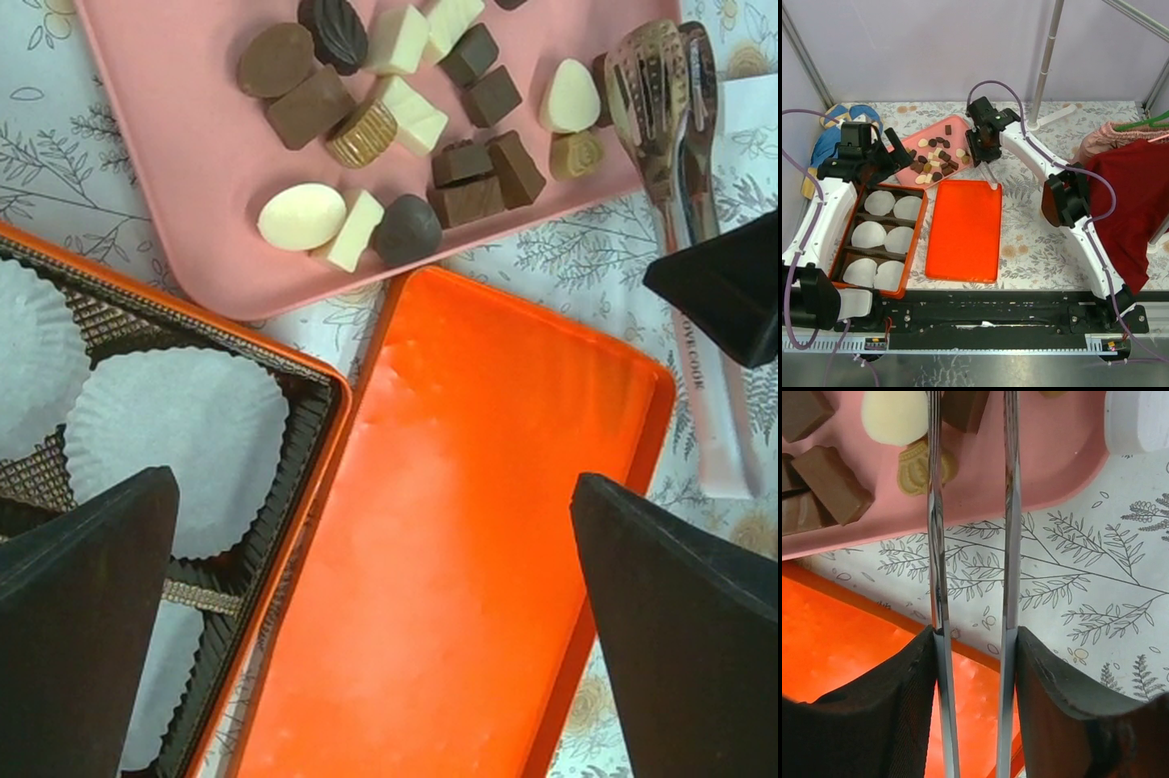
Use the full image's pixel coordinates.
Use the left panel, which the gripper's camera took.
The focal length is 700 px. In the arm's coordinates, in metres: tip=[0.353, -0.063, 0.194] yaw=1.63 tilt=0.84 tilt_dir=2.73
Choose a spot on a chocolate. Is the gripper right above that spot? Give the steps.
Chocolate: at (418, 119)
Going straight down, the gripper lands at: (205, 387)
Offset right in the image ≈ 0.098 m
Offset up in the image ≈ 0.119 m
Image right, in the arm's axes = (cos(yaw), sin(yaw)) = (cos(1.63), sin(1.63)) = (-0.059, 0.998)
Image up, in the arm's axes = (-sin(yaw), cos(yaw)) = (-0.998, -0.059)
Move = offset right · image right + offset up · image up = 0.098 · (-0.059, 0.998) + 0.119 · (-0.998, -0.059) = (-0.125, 0.091) m
Target = tip + move = (0.353, -0.063) + (-0.125, 0.091) = (0.228, 0.028) m
Distance to move = √((-0.125)² + 0.091²) = 0.155 m
Lined up (within 0.02 m)? 0.155 ≥ 0.02, so no
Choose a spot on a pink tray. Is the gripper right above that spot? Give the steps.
Pink tray: at (185, 98)
Going straight down, the gripper lands at: (205, 387)
Offset right in the image ≈ -0.003 m
Offset up in the image ≈ 0.120 m
Image right, in the arm's axes = (cos(yaw), sin(yaw)) = (cos(1.63), sin(1.63)) = (-0.059, 0.998)
Image up, in the arm's axes = (-sin(yaw), cos(yaw)) = (-0.998, -0.059)
Move = offset right · image right + offset up · image up = -0.003 · (-0.059, 0.998) + 0.120 · (-0.998, -0.059) = (-0.120, -0.010) m
Target = tip + move = (0.353, -0.063) + (-0.120, -0.010) = (0.233, -0.073) m
Distance to move = √((-0.120)² + (-0.010)²) = 0.120 m
Lined up (within 0.02 m)? 0.120 ≥ 0.02, so no
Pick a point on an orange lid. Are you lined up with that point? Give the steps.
Orange lid: at (459, 537)
Going straight down, the gripper lands at: (205, 387)
Offset right in the image ≈ 0.140 m
Offset up in the image ≈ -0.094 m
Image right, in the arm's axes = (cos(yaw), sin(yaw)) = (cos(1.63), sin(1.63)) = (-0.059, 0.998)
Image up, in the arm's axes = (-sin(yaw), cos(yaw)) = (-0.998, -0.059)
Move = offset right · image right + offset up · image up = 0.140 · (-0.059, 0.998) + (-0.094) · (-0.998, -0.059) = (0.086, 0.145) m
Target = tip + move = (0.353, -0.063) + (0.086, 0.145) = (0.439, 0.082) m
Distance to move = √(0.086² + 0.145²) = 0.169 m
Lined up (within 0.02 m)? 0.169 ≥ 0.02, so no
